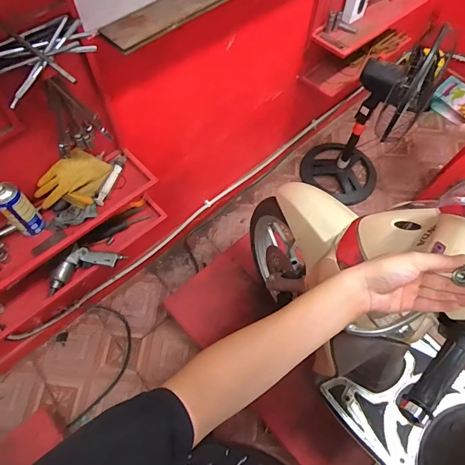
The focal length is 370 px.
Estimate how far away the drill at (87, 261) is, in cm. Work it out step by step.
Opposite edges: (48, 292), (126, 256)
Physical size ≈ 24.7 cm
Size in the image = √((126 − 48)² + (292 − 256)²) = 86 px
Distance = focal length × physical size ÷ size in the image = 370 × 24.7 ÷ 86 = 106.3 cm
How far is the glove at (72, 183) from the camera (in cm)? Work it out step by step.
Opposite edges: (79, 149), (44, 209)
Physical size ≈ 18.4 cm
Size in the image = √((79 − 44)² + (209 − 149)²) = 69 px
Distance = focal length × physical size ÷ size in the image = 370 × 18.4 ÷ 69 = 98.7 cm
